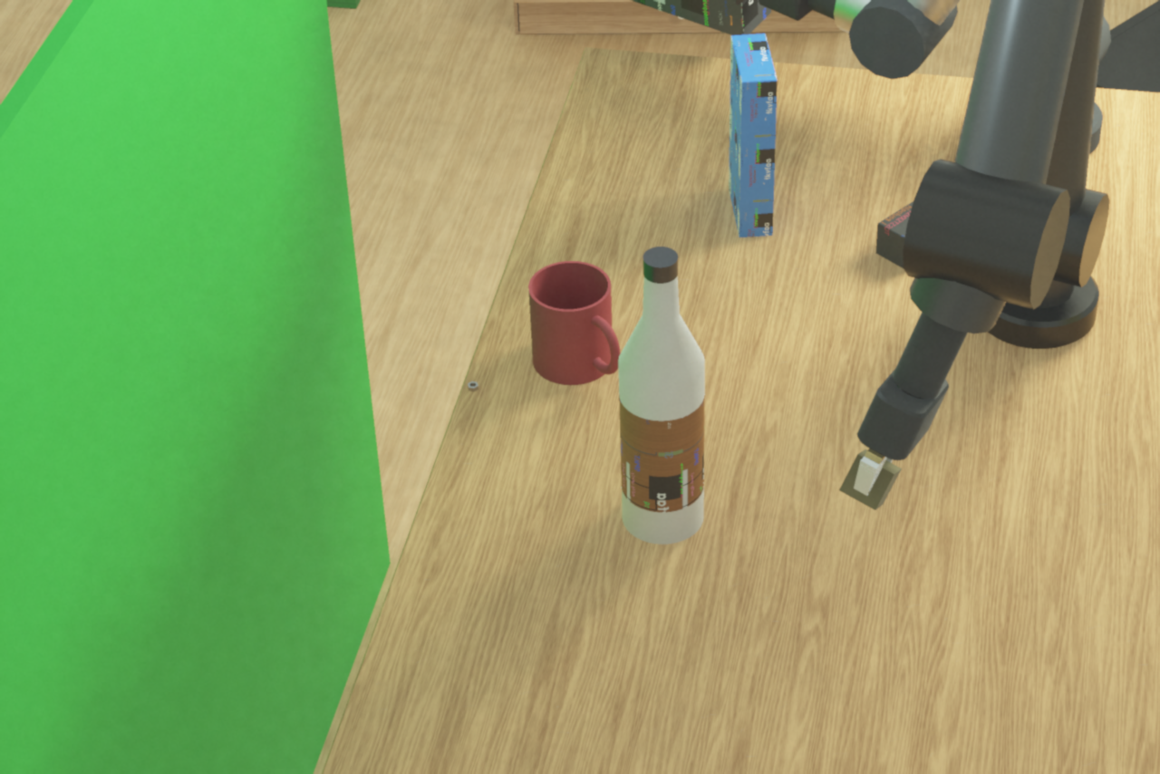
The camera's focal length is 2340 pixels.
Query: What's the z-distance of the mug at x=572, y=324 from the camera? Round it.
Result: 2.3 m
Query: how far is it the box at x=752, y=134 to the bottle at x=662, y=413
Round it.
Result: 0.5 m
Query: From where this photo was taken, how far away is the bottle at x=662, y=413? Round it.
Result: 2.1 m
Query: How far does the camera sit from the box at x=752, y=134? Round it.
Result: 2.4 m
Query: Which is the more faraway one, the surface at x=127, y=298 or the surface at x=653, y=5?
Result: The surface at x=653, y=5
